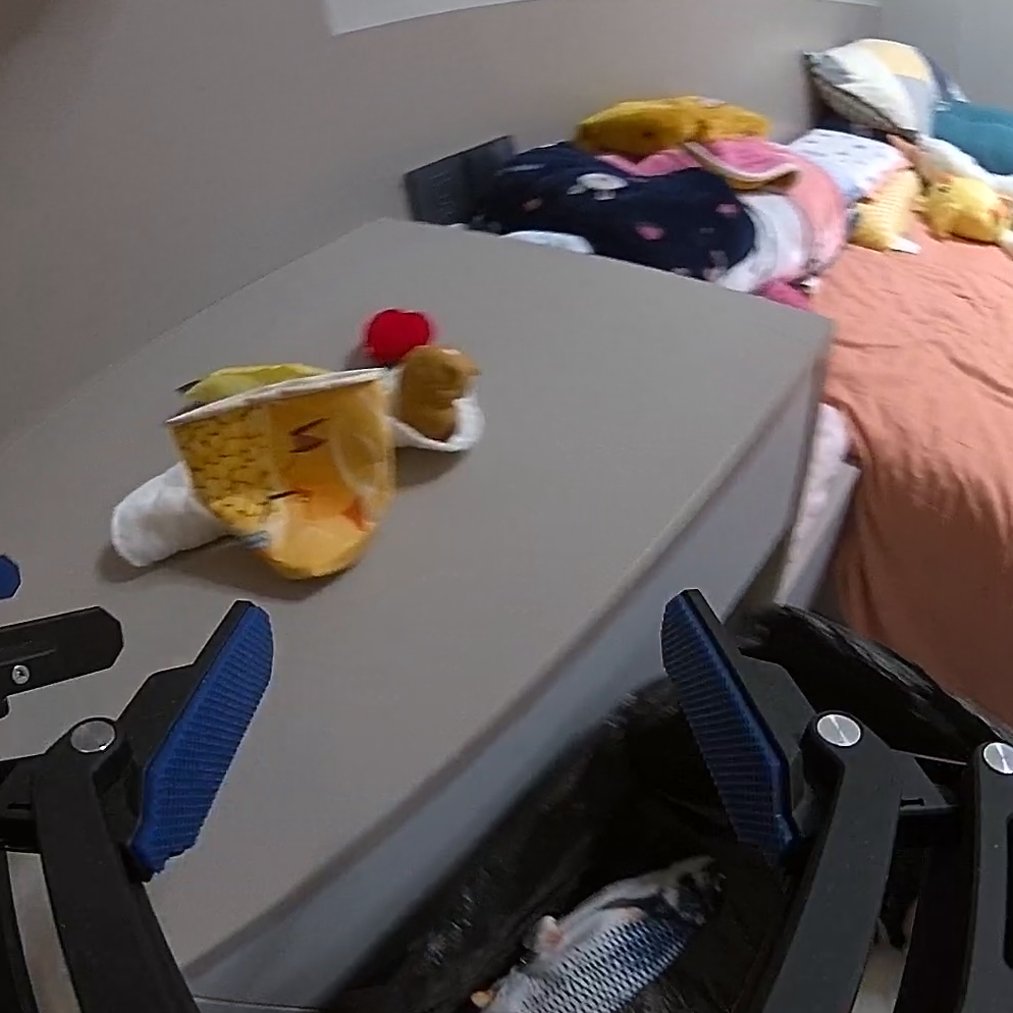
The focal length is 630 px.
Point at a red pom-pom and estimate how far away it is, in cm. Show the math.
Position in the image: (394, 335)
Opposite edges: (366, 351), (424, 315)
Apparent size = √((424 - 366)² + (351 - 315)²) = 68 px
Actual size ≈ 4.4 cm
Depth = focal length · actual size / apparent size = 630 · 4.4 / 68 = 40.8 cm
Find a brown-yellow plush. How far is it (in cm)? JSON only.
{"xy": [632, 128], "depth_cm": 73.0}
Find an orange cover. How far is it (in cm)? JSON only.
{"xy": [1001, 482], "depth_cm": 55.1}
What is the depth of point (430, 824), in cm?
20.7
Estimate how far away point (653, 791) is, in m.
0.354
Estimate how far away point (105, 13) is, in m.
0.380
